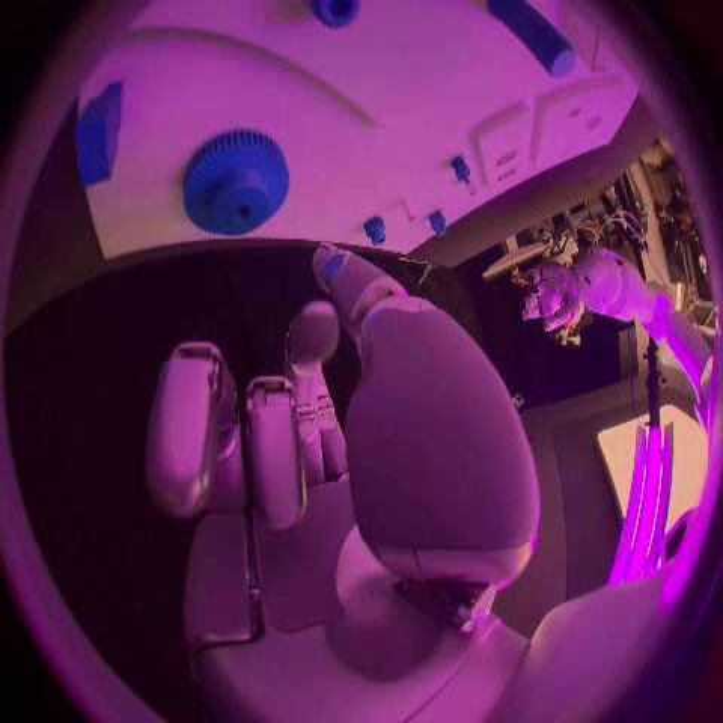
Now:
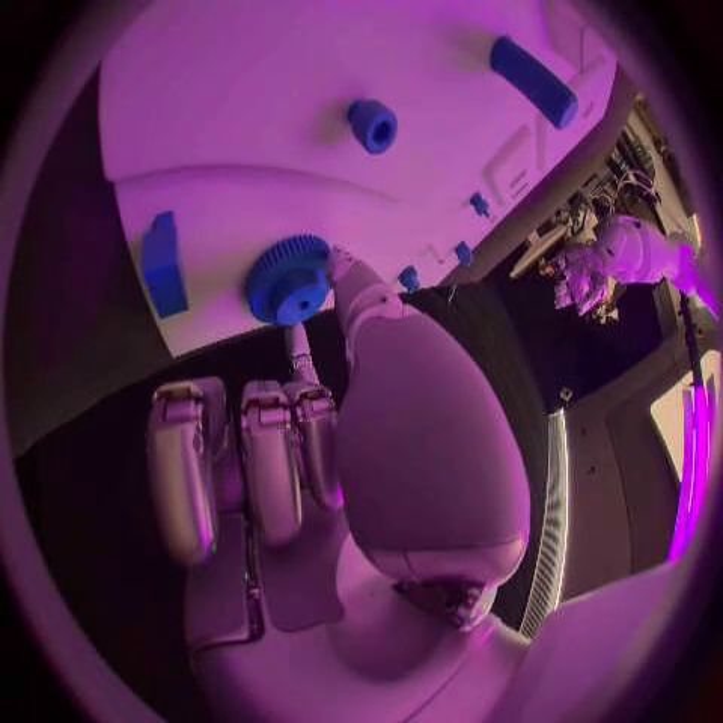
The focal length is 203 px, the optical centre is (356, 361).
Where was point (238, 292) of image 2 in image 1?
[175, 187]
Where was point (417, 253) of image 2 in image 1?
[387, 203]
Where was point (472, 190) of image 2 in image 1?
[454, 150]
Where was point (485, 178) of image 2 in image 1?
[471, 142]
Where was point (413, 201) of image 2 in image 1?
[386, 131]
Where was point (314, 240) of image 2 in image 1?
[264, 139]
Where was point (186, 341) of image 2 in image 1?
[118, 240]
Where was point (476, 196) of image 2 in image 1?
[459, 159]
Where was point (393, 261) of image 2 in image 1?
[358, 203]
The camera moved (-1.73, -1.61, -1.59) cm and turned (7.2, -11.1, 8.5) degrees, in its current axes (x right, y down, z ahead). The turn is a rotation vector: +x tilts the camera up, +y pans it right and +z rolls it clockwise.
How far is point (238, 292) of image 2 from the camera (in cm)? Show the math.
Match in image 1: (175, 187)
Lens distortion: too large to triangulate
Depth by eye ≈ 10.7 cm
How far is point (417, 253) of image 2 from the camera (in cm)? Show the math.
Match in image 1: (387, 203)
Lens distortion: too large to triangulate
Depth by eye ≈ 20.1 cm
